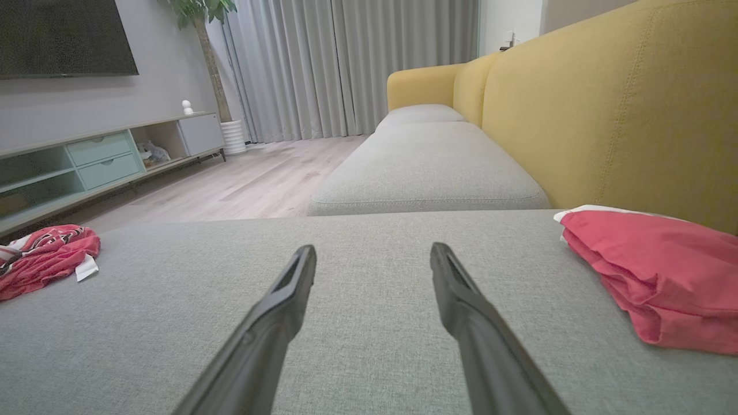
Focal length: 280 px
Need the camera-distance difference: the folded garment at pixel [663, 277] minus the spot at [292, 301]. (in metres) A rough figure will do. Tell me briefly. Around 0.1 m, I think.
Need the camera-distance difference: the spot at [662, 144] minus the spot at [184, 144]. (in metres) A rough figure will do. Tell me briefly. Around -2.0 m, I think.
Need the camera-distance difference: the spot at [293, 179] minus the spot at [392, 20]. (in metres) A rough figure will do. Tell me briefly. Around -1.0 m, I think.
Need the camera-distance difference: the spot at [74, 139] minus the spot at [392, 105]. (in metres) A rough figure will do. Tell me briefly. Around -1.1 m, I think.
